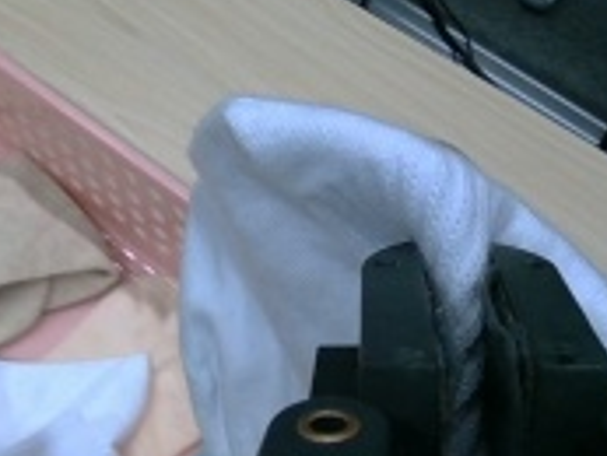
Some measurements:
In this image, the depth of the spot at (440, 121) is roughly 18.7 in.
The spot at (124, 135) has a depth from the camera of 18.0 in.
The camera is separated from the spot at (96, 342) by 15.2 in.
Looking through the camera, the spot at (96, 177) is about 15.2 in away.
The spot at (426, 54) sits 19.8 in from the camera.
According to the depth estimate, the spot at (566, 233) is 17.2 in from the camera.
